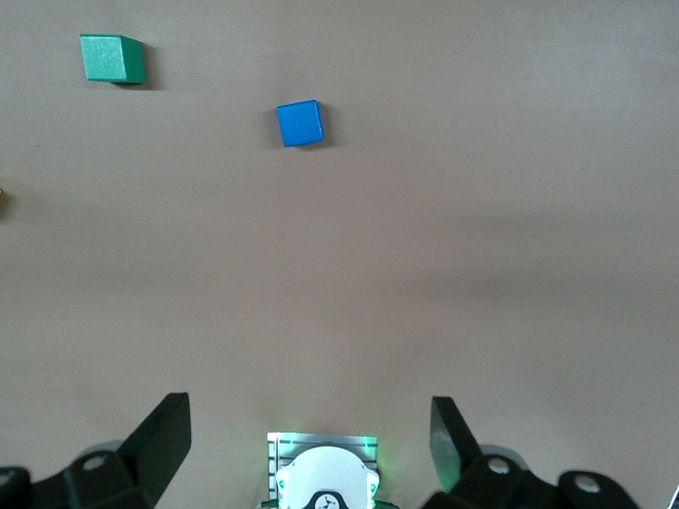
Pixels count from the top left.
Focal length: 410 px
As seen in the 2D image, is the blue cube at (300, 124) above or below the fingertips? Above
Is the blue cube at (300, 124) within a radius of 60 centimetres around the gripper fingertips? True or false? True
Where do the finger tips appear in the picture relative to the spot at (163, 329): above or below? Below
